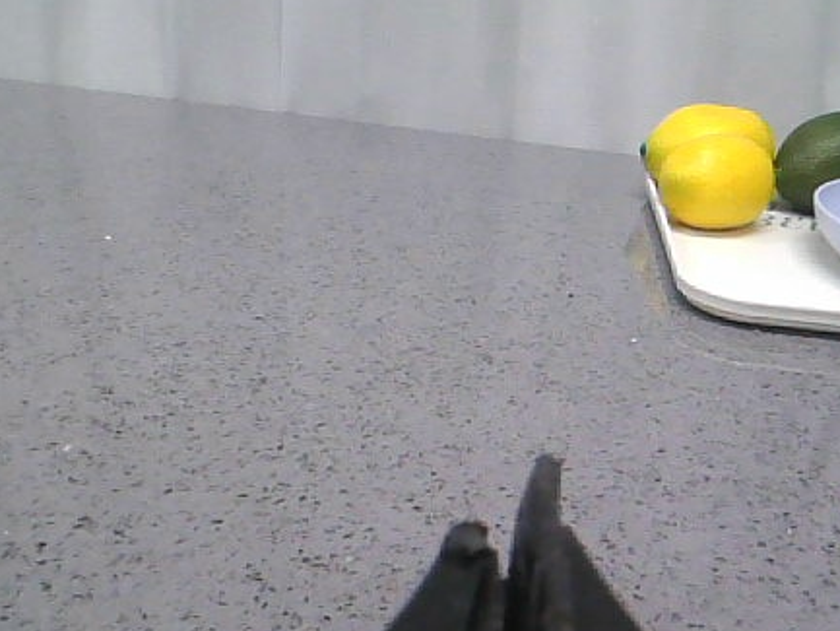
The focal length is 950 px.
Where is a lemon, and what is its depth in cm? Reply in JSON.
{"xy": [716, 181], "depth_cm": 54.0}
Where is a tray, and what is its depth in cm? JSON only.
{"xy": [773, 272], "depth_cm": 50.9}
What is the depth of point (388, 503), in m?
0.277
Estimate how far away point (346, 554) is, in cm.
25.3
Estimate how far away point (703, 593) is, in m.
0.253
